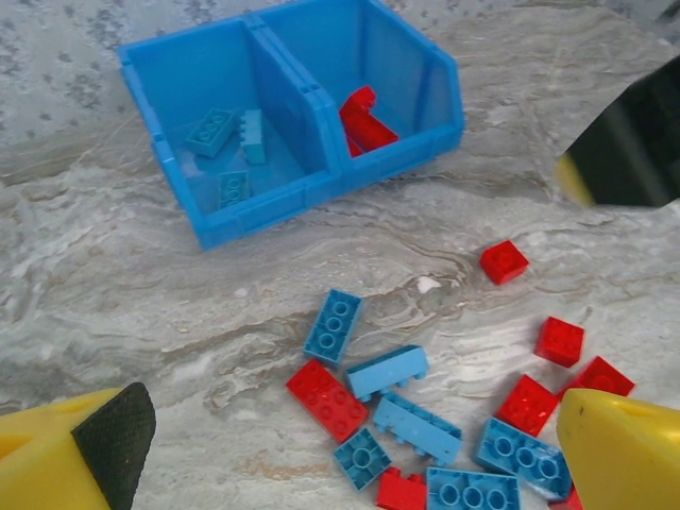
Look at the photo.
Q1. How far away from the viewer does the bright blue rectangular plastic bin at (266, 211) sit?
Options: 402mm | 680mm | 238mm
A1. 402mm

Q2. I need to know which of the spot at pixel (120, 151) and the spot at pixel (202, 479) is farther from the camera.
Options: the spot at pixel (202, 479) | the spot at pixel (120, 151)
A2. the spot at pixel (120, 151)

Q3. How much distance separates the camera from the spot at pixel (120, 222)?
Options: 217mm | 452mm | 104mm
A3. 452mm

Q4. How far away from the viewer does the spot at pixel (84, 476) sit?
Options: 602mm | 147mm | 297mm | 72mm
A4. 72mm

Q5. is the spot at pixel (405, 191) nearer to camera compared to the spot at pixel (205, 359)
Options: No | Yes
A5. No

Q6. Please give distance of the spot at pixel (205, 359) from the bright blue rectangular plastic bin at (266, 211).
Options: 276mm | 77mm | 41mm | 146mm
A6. 146mm

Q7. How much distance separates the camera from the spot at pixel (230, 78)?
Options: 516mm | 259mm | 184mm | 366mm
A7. 516mm

